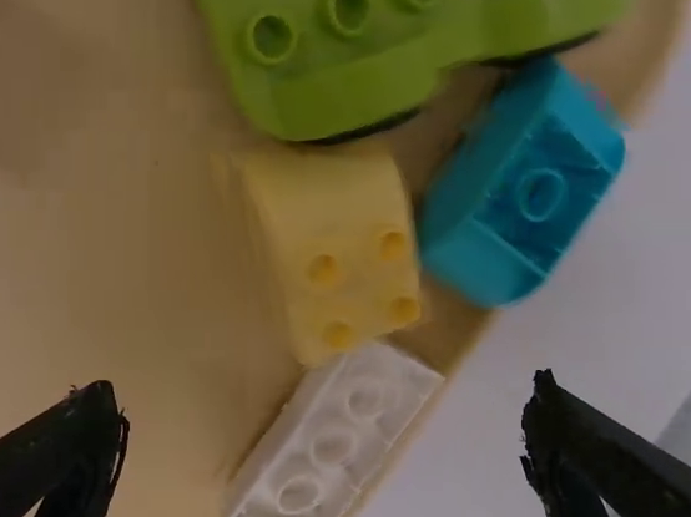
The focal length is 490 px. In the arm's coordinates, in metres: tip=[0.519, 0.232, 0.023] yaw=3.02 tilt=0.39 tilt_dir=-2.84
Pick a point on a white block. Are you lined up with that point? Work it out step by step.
White block: pixel (337, 437)
Going straight down, the gripper lands at: (290, 362)
Gap right in the image ≈ 0.014 m
Gap up in the image ≈ -0.030 m
Image right, in the arm's axes = (cos(yaw), sin(yaw)) = (cos(3.02), sin(3.02)) = (-0.993, 0.121)
Image up, in the arm's axes = (-sin(yaw), cos(yaw)) = (-0.121, -0.993)
Move = gap right · image right + gap up · image up = 0.014 · (-0.993, 0.121) + (-0.030) · (-0.121, -0.993) = (-0.010, 0.031) m
Goal = tip + move = (0.519, 0.232) + (-0.010, 0.031) = (0.509, 0.263) m
Length of the move = √((-0.010)² + 0.031²) = 0.033 m
Lined up (within 0.02 m)? 0.033 ≥ 0.02, so no
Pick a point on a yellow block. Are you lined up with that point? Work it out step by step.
Yellow block: pixel (346, 260)
Going straight down, the gripper lands at: (290, 362)
Gap right in the image ≈ 0.012 m
Gap up in the image ≈ 0.025 m
Image right, in the arm's axes = (cos(yaw), sin(yaw)) = (cos(3.02), sin(3.02)) = (-0.993, 0.121)
Image up, in the arm's axes = (-sin(yaw), cos(yaw)) = (-0.121, -0.993)
Move = gap right · image right + gap up · image up = 0.012 · (-0.993, 0.121) + 0.025 · (-0.121, -0.993) = (-0.015, -0.023) m
Goal = tip + move = (0.519, 0.232) + (-0.015, -0.023) = (0.504, 0.209) m
Length of the move = √((-0.015)² + (-0.023)²) = 0.027 m
Lined up (within 0.02 m)? 0.027 ≥ 0.02, so no
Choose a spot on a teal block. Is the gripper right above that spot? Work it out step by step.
Teal block: pixel (524, 181)
Going straight down, the gripper lands at: (290, 362)
Gap right in the image ≈ 0.057 m
Gap up in the image ≈ 0.038 m
Image right, in the arm's axes = (cos(yaw), sin(yaw)) = (cos(3.02), sin(3.02)) = (-0.993, 0.121)
Image up, in the arm's axes = (-sin(yaw), cos(yaw)) = (-0.121, -0.993)
Move = gap right · image right + gap up · image up = 0.057 · (-0.993, 0.121) + 0.038 · (-0.121, -0.993) = (-0.061, -0.031) m
Goal = tip + move = (0.519, 0.232) + (-0.061, -0.031) = (0.458, 0.201) m
Length of the move = √((-0.061)² + (-0.031)²) = 0.068 m
Lined up (within 0.02 m)? 0.068 ≥ 0.02, so no
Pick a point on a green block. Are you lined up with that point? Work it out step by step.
Green block: pixel (332, 31)
Going straight down, the gripper lands at: (290, 362)
Gap right in the image ≈ 0.009 m
Gap up in the image ≈ 0.071 m
Image right, in the arm's axes = (cos(yaw), sin(yaw)) = (cos(3.02), sin(3.02)) = (-0.993, 0.121)
Image up, in the arm's axes = (-sin(yaw), cos(yaw)) = (-0.121, -0.993)
Move = gap right · image right + gap up · image up = 0.009 · (-0.993, 0.121) + 0.071 · (-0.121, -0.993) = (-0.018, -0.069) m
Goal = tip + move = (0.519, 0.232) + (-0.018, -0.069) = (0.501, 0.163) m
Length of the move = √((-0.018)² + (-0.069)²) = 0.071 m
Lined up (within 0.02 m)? 0.071 ≥ 0.02, so no
